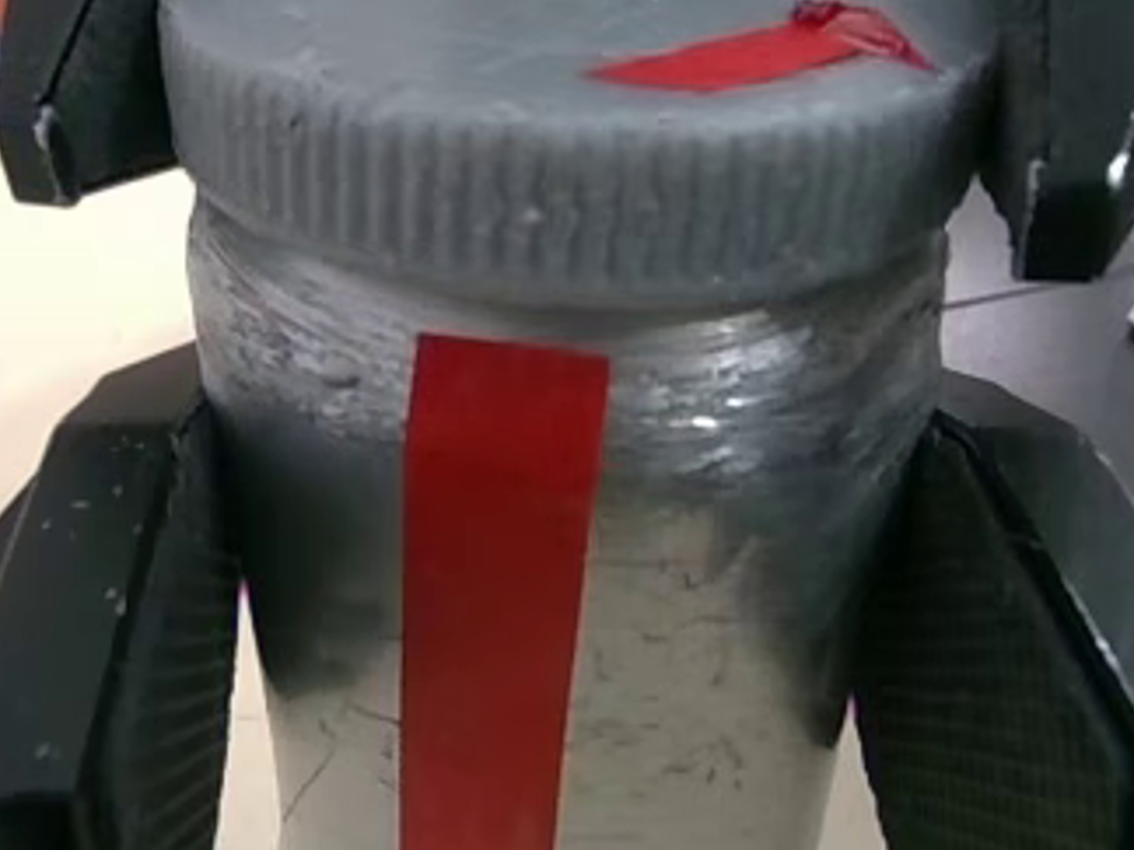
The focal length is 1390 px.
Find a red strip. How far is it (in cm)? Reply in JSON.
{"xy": [509, 418], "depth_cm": 6.8}
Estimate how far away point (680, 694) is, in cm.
7.8
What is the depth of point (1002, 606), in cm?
7.0
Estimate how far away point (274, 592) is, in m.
0.086
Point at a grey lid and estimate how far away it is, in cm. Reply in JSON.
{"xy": [390, 33], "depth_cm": 7.0}
